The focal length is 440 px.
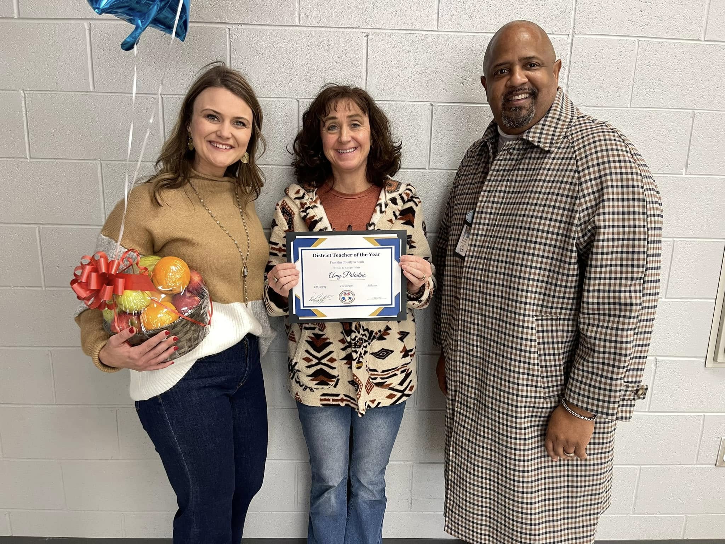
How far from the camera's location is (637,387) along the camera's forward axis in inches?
45.4

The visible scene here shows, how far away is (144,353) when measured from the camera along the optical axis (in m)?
1.07

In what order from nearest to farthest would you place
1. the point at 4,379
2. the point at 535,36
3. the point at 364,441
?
the point at 535,36, the point at 364,441, the point at 4,379

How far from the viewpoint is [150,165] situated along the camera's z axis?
160 cm

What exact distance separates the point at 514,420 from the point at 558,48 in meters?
1.23

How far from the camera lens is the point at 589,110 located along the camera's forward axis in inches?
61.2

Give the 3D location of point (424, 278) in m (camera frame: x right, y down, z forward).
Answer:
(0.18, 0.02, 1.27)

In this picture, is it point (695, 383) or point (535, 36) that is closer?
point (535, 36)

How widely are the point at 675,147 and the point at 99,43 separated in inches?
79.7

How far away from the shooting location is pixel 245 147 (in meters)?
1.31

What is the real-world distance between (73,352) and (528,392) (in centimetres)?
163

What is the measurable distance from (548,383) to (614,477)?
3.05 feet

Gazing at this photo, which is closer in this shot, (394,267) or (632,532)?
(394,267)

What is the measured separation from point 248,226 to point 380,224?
41 cm

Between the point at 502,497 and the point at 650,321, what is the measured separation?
66cm

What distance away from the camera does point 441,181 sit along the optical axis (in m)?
1.61

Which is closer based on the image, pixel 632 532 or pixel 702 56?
pixel 702 56

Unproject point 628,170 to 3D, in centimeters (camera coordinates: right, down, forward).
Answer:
(65, -25, 109)

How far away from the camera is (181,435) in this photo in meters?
1.20

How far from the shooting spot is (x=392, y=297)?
4.14 feet

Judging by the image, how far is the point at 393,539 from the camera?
1.87 metres

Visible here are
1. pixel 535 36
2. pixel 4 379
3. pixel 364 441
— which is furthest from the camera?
pixel 4 379

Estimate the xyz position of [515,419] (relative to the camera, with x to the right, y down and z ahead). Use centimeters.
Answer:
(43, 42, 125)
